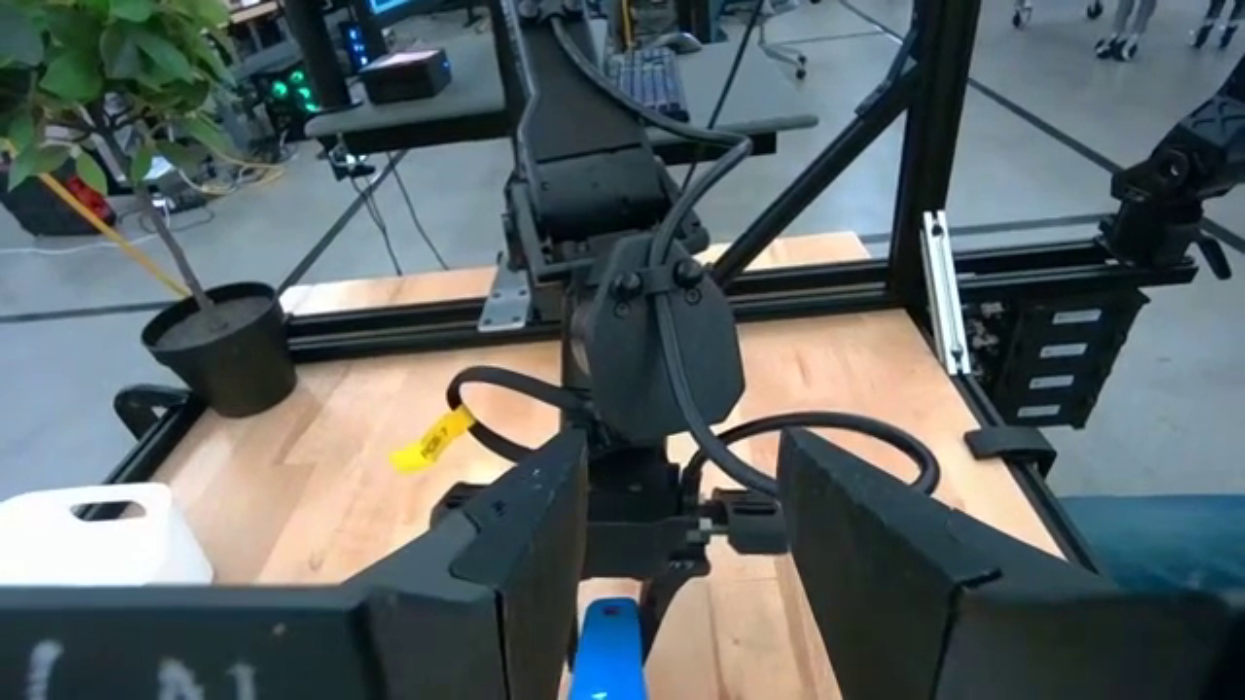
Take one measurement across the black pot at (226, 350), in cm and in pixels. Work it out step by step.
Actual span ≈ 10.0 cm
Opposite edges: (209, 317), (244, 414)
Apparent span = √((244 - 209)² + (414 - 317)²) = 103 px
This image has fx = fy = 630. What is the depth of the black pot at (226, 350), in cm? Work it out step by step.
Depth = focal length · actual span / apparent span = 630 · 10.0 / 103 = 61.2 cm
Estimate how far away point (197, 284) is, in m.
0.587
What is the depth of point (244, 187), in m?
4.142
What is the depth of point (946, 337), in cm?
57.5
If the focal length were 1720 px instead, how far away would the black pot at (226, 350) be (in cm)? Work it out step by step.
Depth = focal length · actual span / apparent span = 1720 · 10.0 / 103 = 167.0 cm
